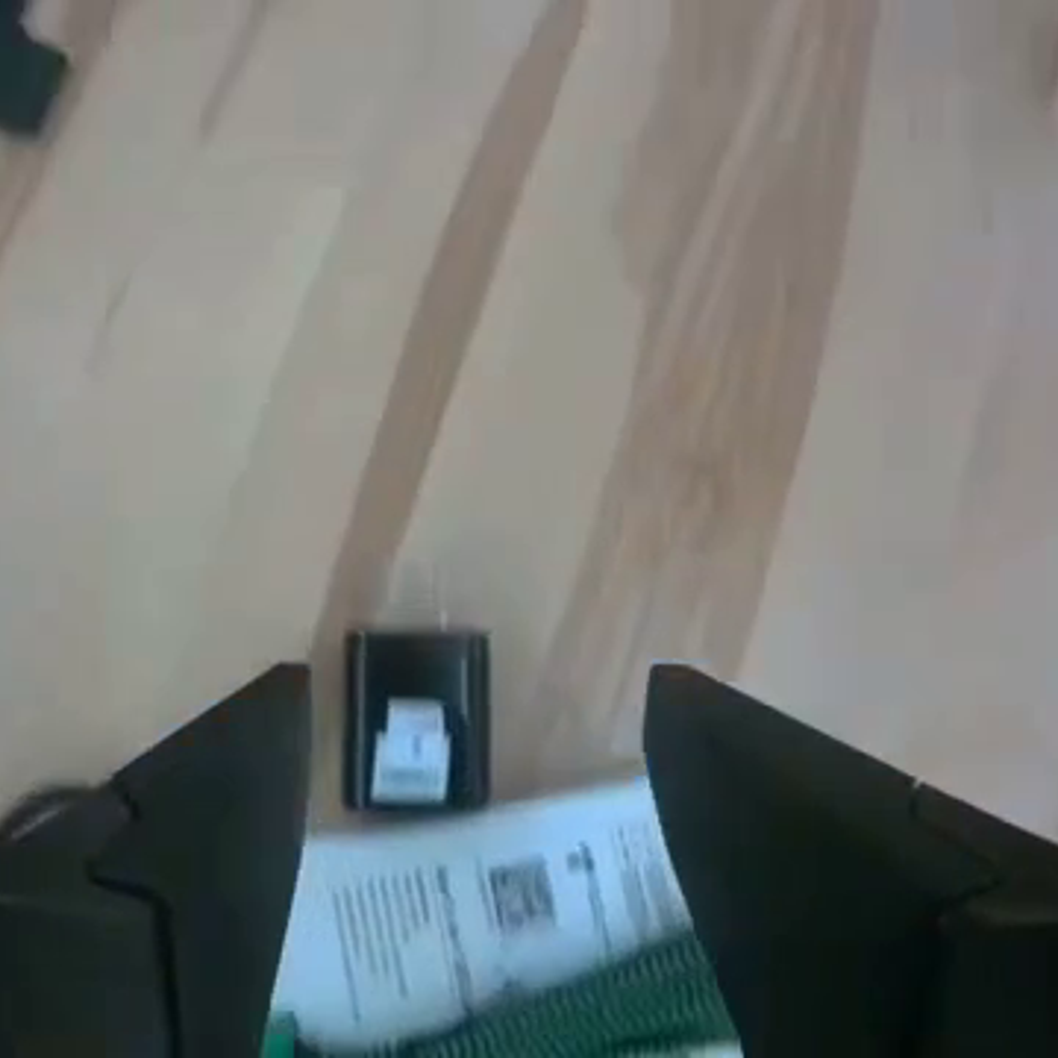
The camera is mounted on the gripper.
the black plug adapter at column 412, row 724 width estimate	3 centimetres
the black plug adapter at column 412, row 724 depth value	20 centimetres
